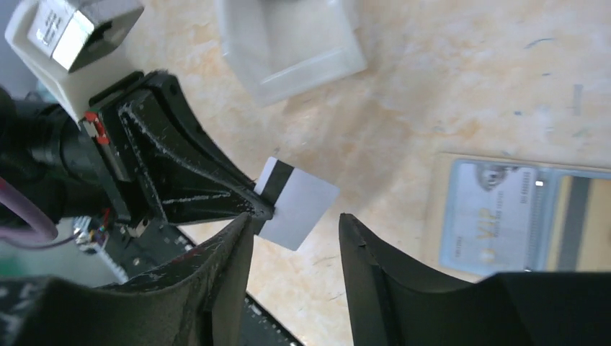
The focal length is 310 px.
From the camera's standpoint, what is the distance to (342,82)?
0.325 metres

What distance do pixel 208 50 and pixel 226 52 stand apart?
5.26 inches

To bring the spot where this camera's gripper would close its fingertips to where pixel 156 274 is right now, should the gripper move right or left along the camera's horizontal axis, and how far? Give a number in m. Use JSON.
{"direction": "left", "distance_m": 0.034}

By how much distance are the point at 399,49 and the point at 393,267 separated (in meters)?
0.271

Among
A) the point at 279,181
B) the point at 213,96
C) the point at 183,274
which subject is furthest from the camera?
the point at 213,96

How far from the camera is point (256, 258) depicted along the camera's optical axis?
1.216 ft

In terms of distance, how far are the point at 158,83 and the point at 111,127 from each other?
1.59 inches

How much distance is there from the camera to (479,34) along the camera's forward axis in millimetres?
269

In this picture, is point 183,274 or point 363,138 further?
point 363,138

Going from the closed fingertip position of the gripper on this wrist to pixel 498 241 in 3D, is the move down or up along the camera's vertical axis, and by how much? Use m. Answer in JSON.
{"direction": "down", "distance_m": 0.036}

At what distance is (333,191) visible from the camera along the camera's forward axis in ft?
0.698

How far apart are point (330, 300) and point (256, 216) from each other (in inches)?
5.96

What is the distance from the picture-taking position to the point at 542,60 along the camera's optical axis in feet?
0.817

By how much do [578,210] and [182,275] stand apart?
0.284 meters

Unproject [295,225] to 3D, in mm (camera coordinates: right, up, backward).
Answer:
(-8, -38, -235)

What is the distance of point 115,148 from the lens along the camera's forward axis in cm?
18.0

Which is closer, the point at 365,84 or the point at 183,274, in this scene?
the point at 183,274

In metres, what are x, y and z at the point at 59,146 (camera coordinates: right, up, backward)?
(-0.163, 0.019, -0.204)

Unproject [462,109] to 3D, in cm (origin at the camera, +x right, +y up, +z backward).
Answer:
(13.9, 5.8, -27.4)

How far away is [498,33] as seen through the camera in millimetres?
263

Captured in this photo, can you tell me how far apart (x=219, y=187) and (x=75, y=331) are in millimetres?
189

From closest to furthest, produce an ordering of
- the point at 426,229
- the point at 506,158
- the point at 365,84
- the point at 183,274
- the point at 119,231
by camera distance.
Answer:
the point at 183,274, the point at 506,158, the point at 426,229, the point at 365,84, the point at 119,231

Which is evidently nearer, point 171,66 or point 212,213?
point 212,213

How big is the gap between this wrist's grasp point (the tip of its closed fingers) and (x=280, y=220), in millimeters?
89

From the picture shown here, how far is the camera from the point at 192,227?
41.8 cm

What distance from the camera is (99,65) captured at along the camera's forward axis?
0.611 ft

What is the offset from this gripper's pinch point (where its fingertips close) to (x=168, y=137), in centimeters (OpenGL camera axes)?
(-8.2, 4.4, -4.7)
